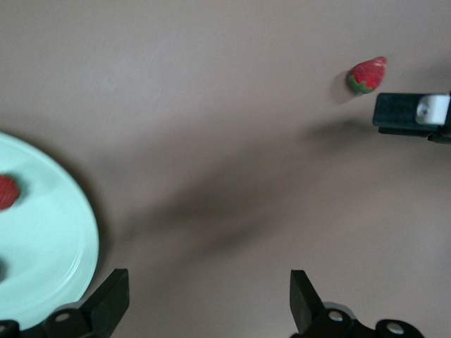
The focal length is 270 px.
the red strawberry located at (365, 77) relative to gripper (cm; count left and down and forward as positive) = -15, -15, 13
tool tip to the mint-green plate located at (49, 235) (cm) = 18
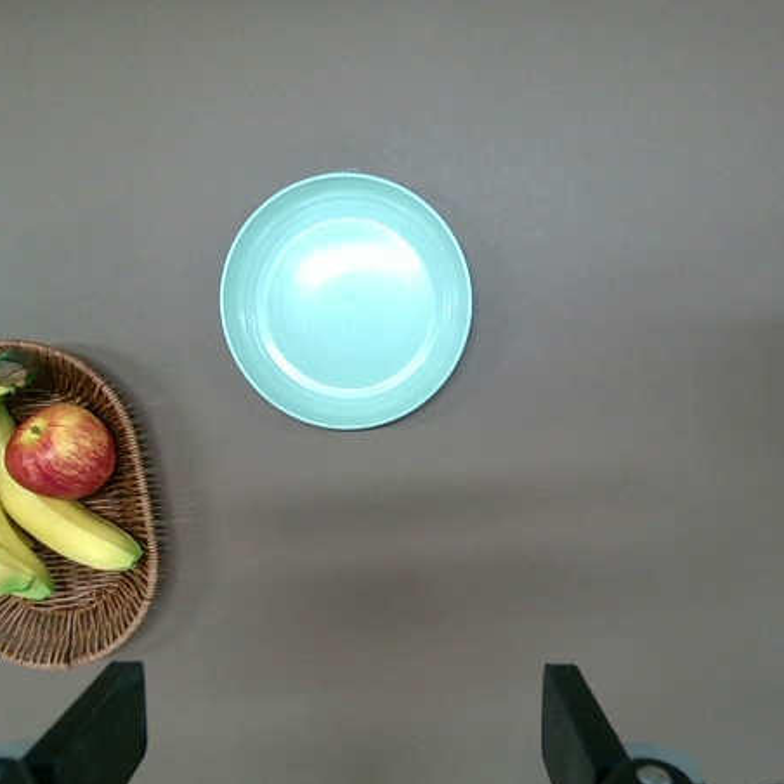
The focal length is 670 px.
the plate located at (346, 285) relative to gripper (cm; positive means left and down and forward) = 2, -14, 39
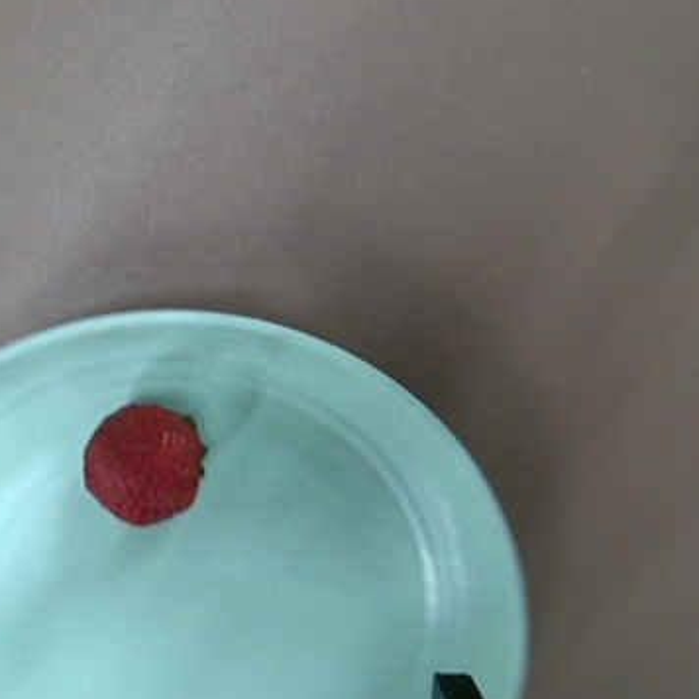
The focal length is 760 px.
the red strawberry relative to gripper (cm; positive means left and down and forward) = 2, -5, 4
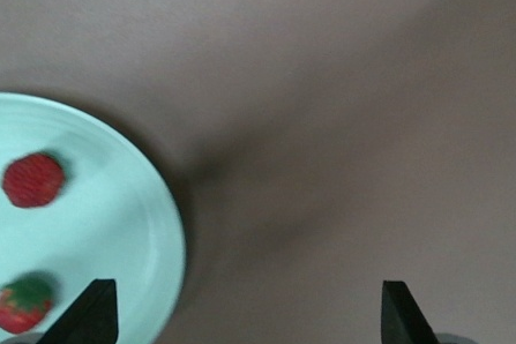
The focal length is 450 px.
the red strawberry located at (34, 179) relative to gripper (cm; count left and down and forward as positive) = 13, -2, 9
